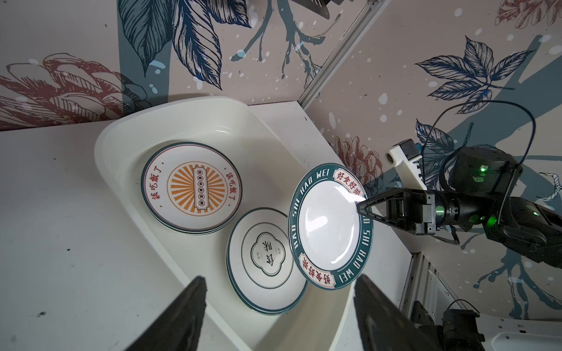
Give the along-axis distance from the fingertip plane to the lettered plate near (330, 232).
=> 188 mm.
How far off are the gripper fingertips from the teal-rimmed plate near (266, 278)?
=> roughly 315 mm
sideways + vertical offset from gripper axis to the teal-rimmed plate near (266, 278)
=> It's 22 mm to the left and 251 mm down in the gripper's frame.
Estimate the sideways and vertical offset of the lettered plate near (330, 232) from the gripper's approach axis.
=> To center the lettered plate near (330, 232) on the tool axis, the gripper moves 87 mm to the right and 143 mm down.
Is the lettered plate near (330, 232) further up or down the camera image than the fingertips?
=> In the camera image, the lettered plate near (330, 232) appears further up.
